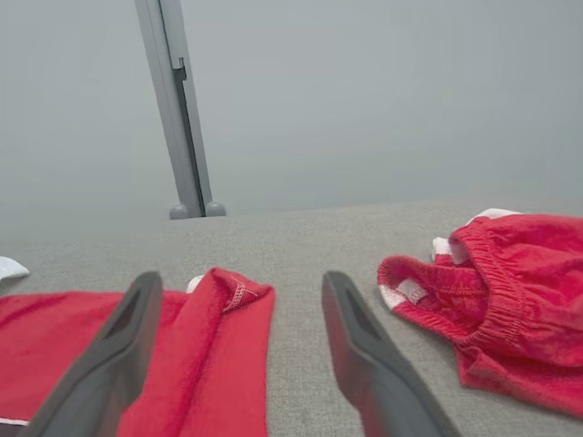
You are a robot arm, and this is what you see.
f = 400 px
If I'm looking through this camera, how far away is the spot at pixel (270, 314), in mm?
Looks like 284 mm.

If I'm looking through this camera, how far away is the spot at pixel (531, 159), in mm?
Looks like 794 mm.

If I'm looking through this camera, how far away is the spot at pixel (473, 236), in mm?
Looks like 282 mm.

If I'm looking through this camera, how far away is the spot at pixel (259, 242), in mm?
Looks like 392 mm.

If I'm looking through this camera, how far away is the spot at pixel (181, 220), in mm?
Looks like 453 mm.

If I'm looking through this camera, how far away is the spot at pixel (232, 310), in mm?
Looks like 284 mm.

